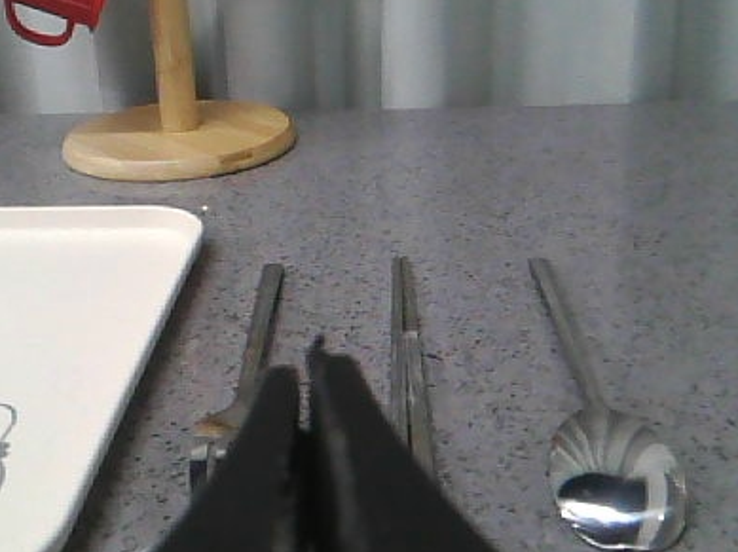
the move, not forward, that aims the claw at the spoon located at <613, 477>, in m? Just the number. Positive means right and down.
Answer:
(0.09, 0.10)
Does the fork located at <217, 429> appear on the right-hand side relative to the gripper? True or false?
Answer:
false
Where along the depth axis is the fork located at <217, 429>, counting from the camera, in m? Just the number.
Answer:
0.29
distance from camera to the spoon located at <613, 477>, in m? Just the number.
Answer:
0.27
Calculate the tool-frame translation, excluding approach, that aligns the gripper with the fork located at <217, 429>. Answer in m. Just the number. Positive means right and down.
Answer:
(-0.03, 0.10)
